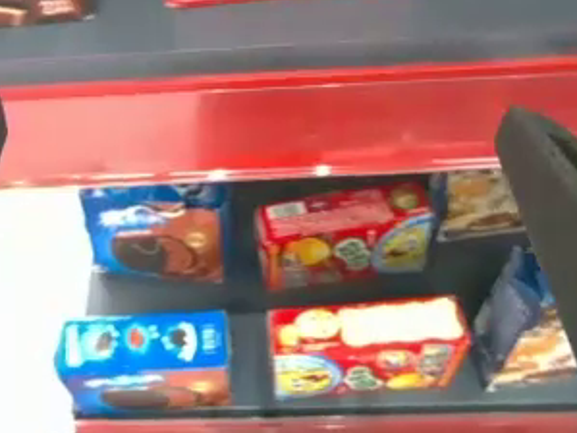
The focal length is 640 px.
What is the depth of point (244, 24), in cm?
24.0
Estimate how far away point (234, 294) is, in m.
0.57
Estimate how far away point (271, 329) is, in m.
0.49
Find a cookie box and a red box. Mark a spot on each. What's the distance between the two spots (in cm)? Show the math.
Cookie box: pixel (137, 362), depth ≈ 47.5 cm
Red box: pixel (361, 346), depth ≈ 47.1 cm
Difference across the image ≈ 16.7 cm
Depth difference = 47.5 - 47.1 = 0.4 cm
Total distance = √(difference across the image² + depth difference²) = √(16.7² + 0.4²) = 16.7 cm
